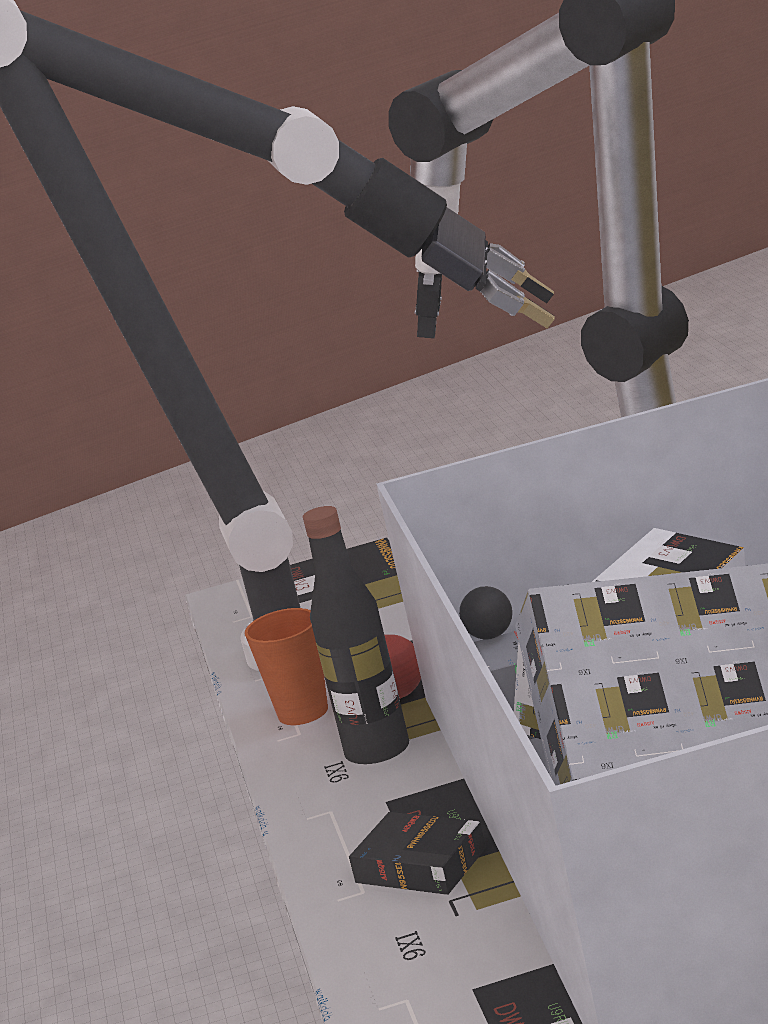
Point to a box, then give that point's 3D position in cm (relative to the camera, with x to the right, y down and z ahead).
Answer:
(417, 852), at (2.6, 26.7, 157.5)

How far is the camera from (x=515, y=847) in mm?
1487

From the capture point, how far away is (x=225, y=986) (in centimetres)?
290.7

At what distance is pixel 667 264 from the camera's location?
18.390 feet

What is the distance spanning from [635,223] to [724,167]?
369.4 cm

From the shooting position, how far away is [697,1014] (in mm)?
1309

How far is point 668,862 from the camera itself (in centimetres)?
126.7

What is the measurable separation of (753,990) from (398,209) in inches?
34.07

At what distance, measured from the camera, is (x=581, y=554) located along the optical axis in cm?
184.4

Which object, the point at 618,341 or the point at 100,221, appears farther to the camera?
the point at 618,341

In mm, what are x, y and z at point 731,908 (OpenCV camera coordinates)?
(222, 254, 1287)

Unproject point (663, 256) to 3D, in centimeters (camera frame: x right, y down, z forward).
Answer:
(77.7, -71.0, 559.3)

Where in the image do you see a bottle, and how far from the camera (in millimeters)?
(352, 648), 1737 millimeters

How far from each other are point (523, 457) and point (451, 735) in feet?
0.854

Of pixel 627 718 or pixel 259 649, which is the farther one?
pixel 259 649

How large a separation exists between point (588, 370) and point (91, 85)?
3378 mm

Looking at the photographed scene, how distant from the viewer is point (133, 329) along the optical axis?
1.863 metres

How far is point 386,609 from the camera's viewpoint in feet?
6.814

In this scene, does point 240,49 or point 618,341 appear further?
point 240,49
